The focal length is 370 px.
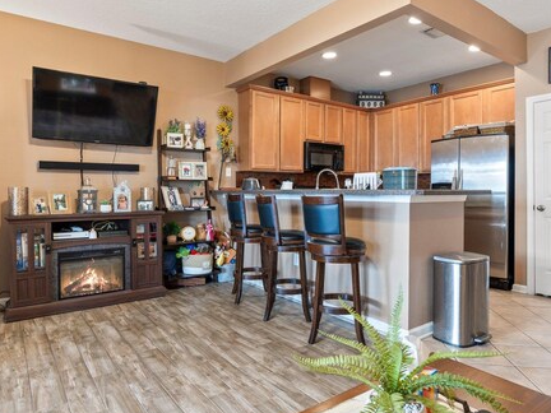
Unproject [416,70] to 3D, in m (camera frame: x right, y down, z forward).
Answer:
(2.04, -1.97, 5.27)

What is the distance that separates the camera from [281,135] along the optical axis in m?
5.21

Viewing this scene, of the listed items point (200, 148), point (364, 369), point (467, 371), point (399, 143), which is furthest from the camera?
point (399, 143)

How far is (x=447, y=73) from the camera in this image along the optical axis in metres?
5.39

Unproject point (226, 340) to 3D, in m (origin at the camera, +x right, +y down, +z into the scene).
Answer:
(-0.37, 1.00, 2.83)

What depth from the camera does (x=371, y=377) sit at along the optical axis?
3.01ft

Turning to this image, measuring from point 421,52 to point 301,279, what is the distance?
3.33 metres

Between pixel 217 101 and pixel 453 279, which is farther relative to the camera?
pixel 217 101

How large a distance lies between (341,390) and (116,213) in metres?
2.74

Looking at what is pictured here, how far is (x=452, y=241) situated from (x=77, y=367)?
289 centimetres

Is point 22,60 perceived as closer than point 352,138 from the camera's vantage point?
Yes

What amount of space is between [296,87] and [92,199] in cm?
344

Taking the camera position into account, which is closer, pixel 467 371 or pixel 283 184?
pixel 467 371

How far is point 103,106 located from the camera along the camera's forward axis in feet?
13.0

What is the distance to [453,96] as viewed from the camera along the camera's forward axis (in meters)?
5.23

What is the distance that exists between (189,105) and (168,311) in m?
2.55

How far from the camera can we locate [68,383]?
2223mm

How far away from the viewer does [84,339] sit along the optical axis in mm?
2871

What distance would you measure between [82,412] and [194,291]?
2286 mm

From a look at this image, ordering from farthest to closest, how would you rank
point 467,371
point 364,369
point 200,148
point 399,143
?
point 399,143, point 200,148, point 467,371, point 364,369

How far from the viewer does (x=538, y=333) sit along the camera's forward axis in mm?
2938

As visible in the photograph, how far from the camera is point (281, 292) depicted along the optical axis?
10.9 ft

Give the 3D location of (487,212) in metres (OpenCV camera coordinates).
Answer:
(2.42, 0.06, 4.22)
